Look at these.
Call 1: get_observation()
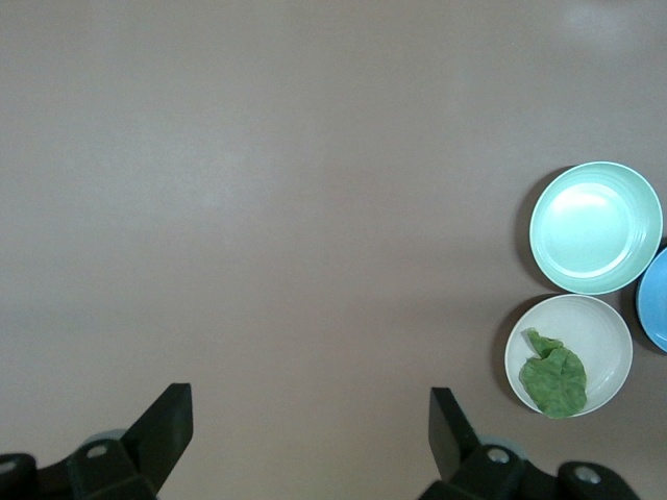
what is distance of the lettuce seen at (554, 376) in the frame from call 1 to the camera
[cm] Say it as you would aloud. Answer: sixty-three centimetres
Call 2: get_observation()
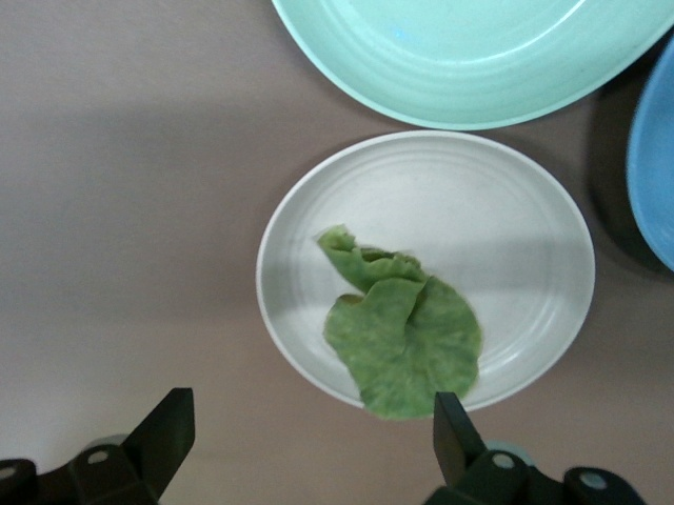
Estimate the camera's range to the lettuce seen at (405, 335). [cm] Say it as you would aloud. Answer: twenty-seven centimetres
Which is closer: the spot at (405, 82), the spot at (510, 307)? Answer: the spot at (405, 82)
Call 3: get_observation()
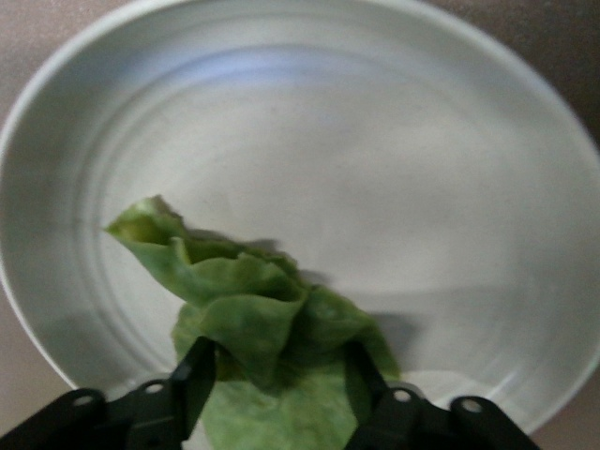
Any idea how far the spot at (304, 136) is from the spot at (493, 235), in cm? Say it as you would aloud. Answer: seven centimetres
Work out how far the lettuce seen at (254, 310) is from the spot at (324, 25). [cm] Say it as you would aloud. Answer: eight centimetres
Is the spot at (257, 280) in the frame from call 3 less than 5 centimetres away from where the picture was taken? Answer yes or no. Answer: no
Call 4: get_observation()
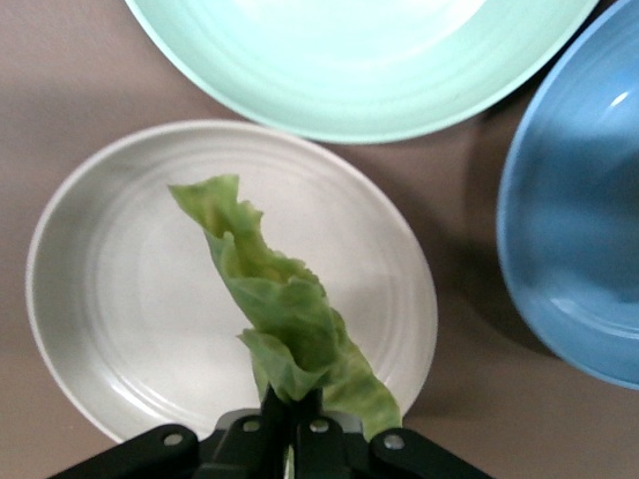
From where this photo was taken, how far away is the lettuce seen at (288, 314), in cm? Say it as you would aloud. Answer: thirteen centimetres
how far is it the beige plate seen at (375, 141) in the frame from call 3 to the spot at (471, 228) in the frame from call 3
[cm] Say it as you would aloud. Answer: four centimetres
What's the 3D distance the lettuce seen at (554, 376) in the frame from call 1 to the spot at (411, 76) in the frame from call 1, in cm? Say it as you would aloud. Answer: fifty-one centimetres
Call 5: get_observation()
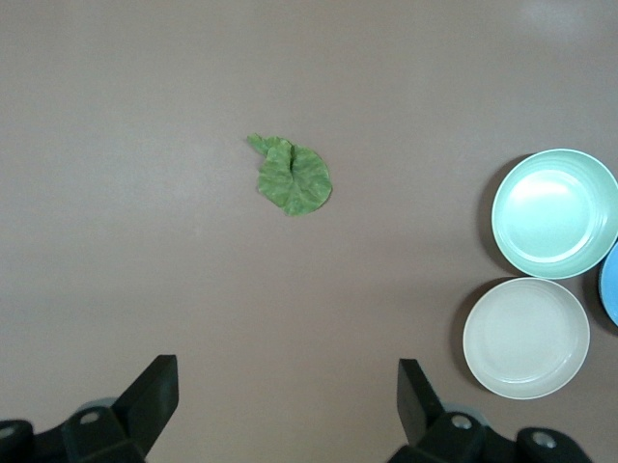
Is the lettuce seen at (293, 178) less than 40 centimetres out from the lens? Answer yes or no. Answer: no
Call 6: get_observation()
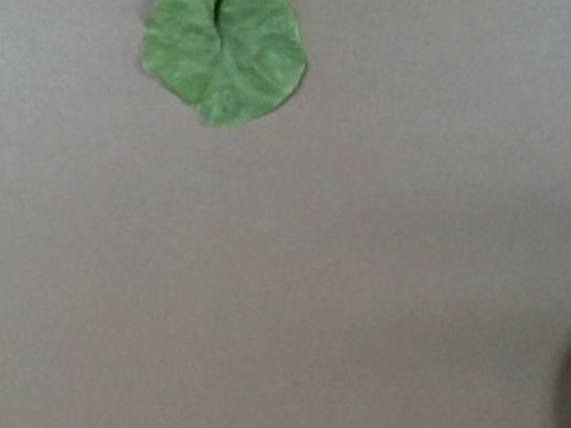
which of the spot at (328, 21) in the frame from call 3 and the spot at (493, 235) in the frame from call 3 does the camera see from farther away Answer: the spot at (493, 235) in the frame from call 3
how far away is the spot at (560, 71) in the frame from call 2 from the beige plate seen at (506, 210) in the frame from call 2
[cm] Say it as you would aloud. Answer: seven centimetres
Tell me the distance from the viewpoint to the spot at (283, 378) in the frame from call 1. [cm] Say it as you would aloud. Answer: sixty-five centimetres
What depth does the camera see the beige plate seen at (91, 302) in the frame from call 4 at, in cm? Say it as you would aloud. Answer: twenty-three centimetres
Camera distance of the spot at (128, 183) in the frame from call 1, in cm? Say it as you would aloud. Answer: sixty-one centimetres
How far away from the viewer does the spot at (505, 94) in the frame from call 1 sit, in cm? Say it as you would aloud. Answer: sixty centimetres
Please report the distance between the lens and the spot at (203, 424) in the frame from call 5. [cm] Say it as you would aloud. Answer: sixty-three centimetres
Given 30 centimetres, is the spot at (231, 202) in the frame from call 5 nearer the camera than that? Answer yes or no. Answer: no
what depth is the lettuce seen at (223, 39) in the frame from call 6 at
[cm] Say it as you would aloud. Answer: fifty-eight centimetres
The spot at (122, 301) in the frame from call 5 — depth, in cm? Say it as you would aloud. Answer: sixty-one centimetres
